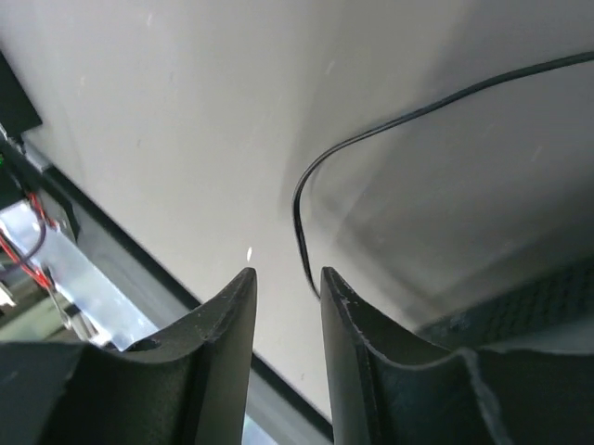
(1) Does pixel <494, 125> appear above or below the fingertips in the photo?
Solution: above
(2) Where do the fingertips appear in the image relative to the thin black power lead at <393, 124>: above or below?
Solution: below
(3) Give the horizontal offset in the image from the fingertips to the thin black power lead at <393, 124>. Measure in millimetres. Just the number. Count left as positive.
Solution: -33
